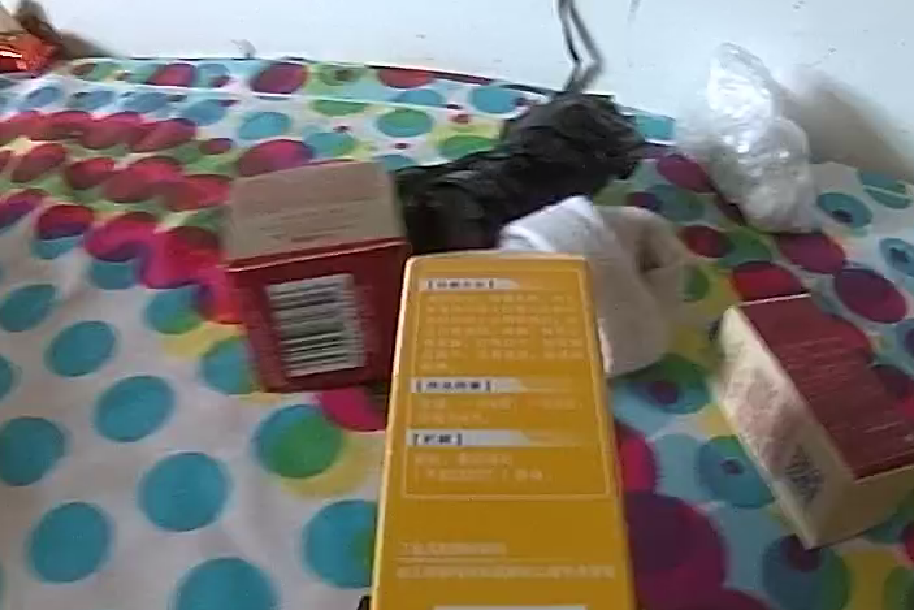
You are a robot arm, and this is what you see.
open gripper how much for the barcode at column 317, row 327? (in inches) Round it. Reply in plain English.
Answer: The barcode at column 317, row 327 measures 1 inch across.
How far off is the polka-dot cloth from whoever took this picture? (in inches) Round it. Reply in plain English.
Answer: The camera's distance to the polka-dot cloth comes out to 7 inches.
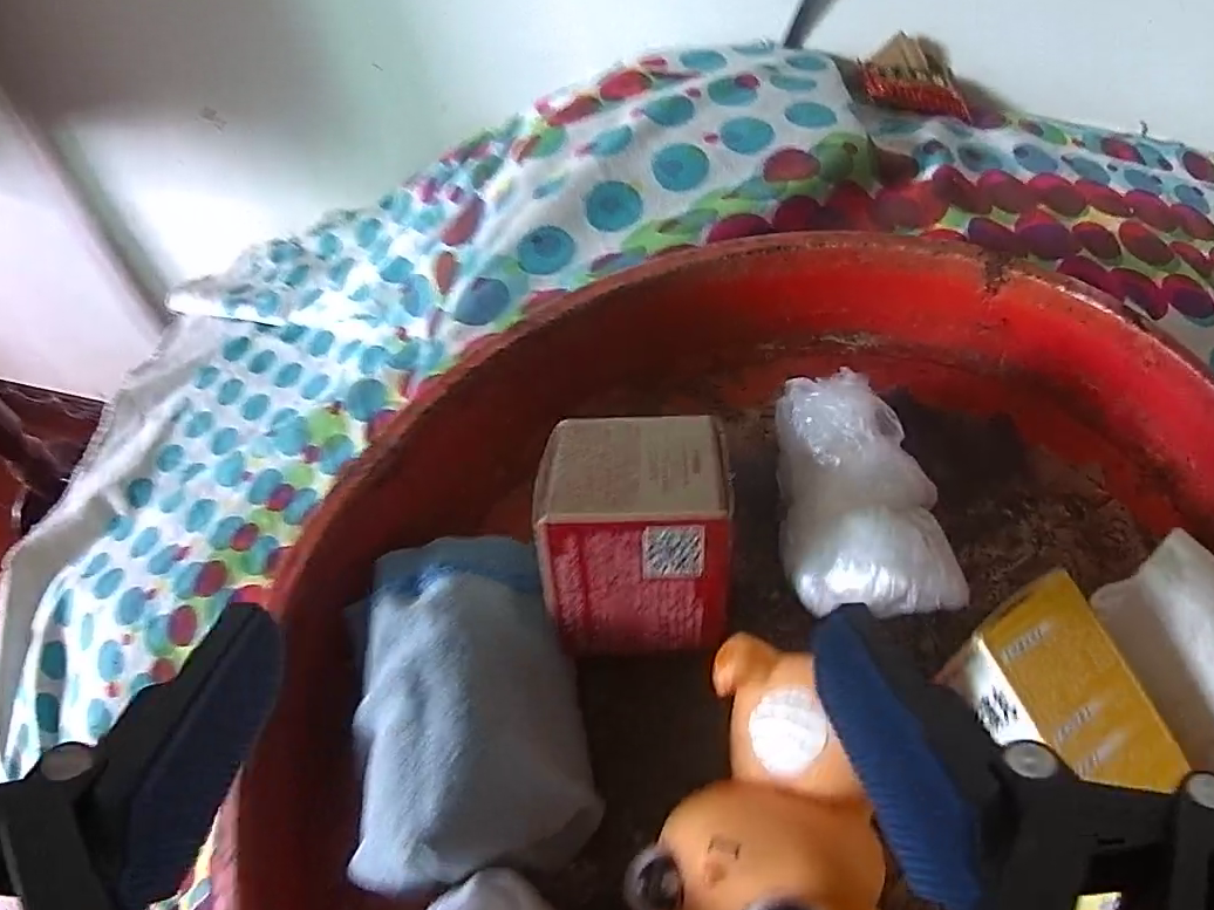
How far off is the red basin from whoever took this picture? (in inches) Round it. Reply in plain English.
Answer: The camera's distance to the red basin comes out to 9 inches.
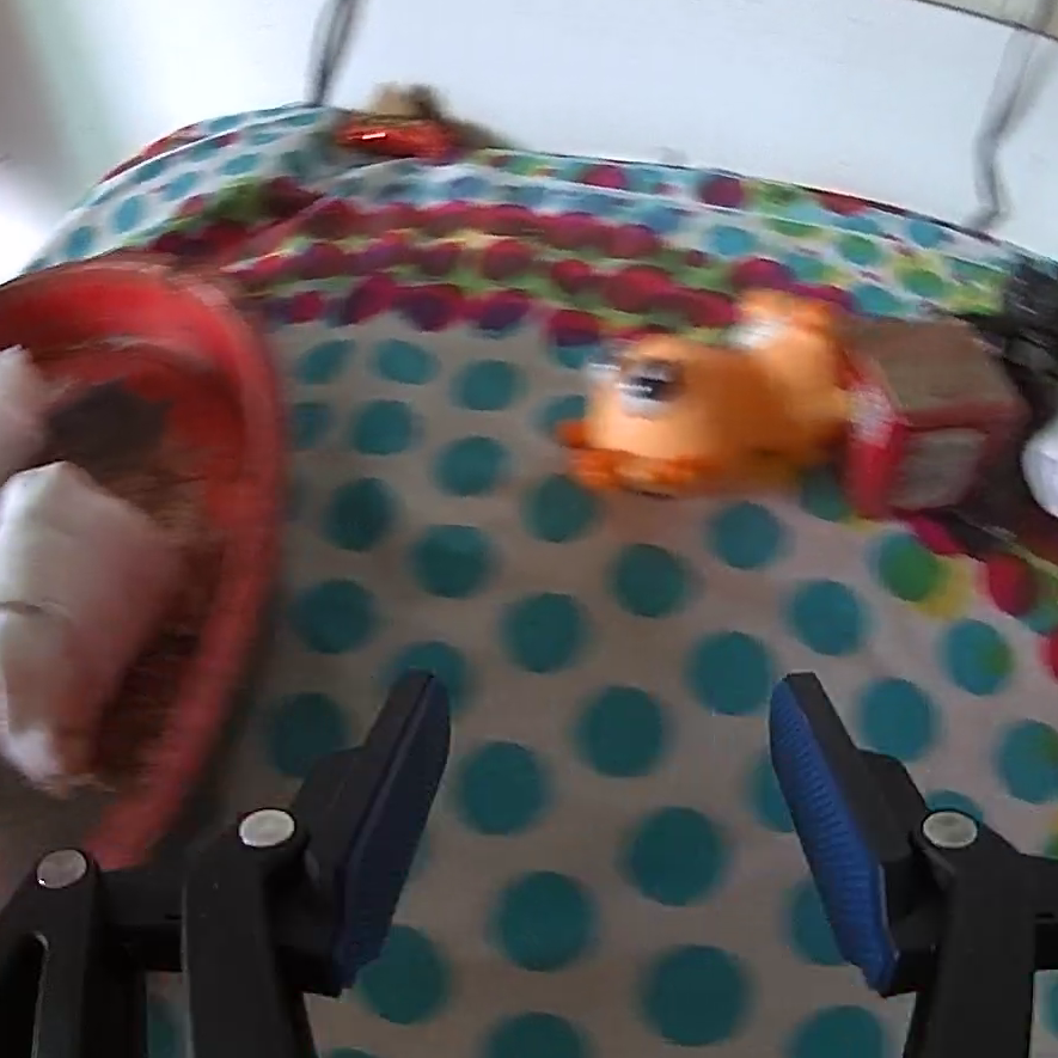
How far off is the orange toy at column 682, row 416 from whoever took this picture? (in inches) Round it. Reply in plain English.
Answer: The camera's distance to the orange toy at column 682, row 416 comes out to 7 inches.
